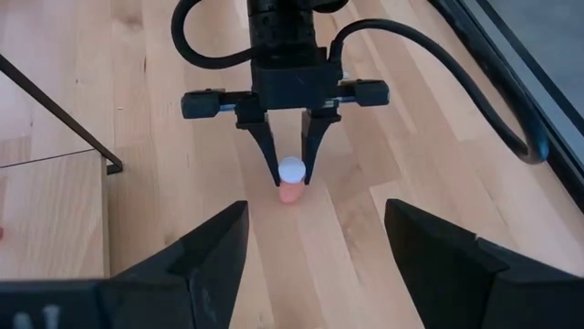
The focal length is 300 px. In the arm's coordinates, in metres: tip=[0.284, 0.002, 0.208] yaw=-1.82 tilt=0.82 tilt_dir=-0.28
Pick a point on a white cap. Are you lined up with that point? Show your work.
White cap: pixel (290, 168)
Where the gripper would land if lowered straight down: (297, 277)
Error right in the image ~ -0.009 m
Error up in the image ~ 0.093 m
Image right, in the arm's axes = (cos(yaw), sin(yaw)) = (cos(-1.82), sin(-1.82)) = (-0.247, -0.969)
Image up, in the arm's axes = (-sin(yaw), cos(yaw)) = (0.969, -0.247)
Move = error right * image right + error up * image up = -0.009 * (-0.247, -0.969) + 0.093 * (0.969, -0.247) = (0.092, -0.014) m
Goal = tip + move = (0.284, 0.002) + (0.092, -0.014) = (0.376, -0.012) m
Distance to move = sqrt(0.092**2 + (-0.014)**2) = 0.093 m
Lined up (within 0.02 m)? 0.093 >= 0.02, so no
